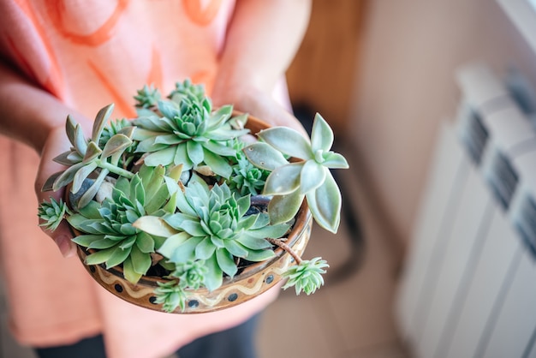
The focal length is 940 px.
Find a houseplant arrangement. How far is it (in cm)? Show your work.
Position in the image: (195, 200)
Edges: (44, 190), (339, 208)
Size in pixels = √((339 − 44)² + (208 − 190)²) = 296 px
Actual size ≈ 23.8 cm
Depth = focal length × actual size ÷ size in pixels = 940 × 23.8 ÷ 296 = 75.6 cm
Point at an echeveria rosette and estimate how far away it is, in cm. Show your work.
Position in the image: (214, 231)
Edges: (139, 221), (282, 235)
Size in pixels = √((282 − 139)² + (235 − 221)²) = 144 px
Actual size ≈ 11.3 cm
Depth = focal length × actual size ÷ size in pixels = 940 × 11.3 ÷ 144 = 73.8 cm
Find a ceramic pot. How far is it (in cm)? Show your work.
Position in the image: (229, 286)
Edges: (115, 295), (306, 243)
Size in pixels = √((306 − 115)² + (295 − 243)²) = 198 px
Actual size ≈ 16.1 cm
Depth = focal length × actual size ÷ size in pixels = 940 × 16.1 ÷ 198 = 76.4 cm
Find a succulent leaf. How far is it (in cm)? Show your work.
Position in the image: (326, 204)
Edges: (327, 173), (328, 230)
Size in pixels = √((328 − 327)² + (230 − 173)²) = 57 px
Actual size ≈ 4.4 cm
Depth = focal length × actual size ÷ size in pixels = 940 × 4.4 ÷ 57 = 72.6 cm
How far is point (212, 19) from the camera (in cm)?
99.9
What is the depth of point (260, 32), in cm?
104.7
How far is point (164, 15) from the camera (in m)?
0.97
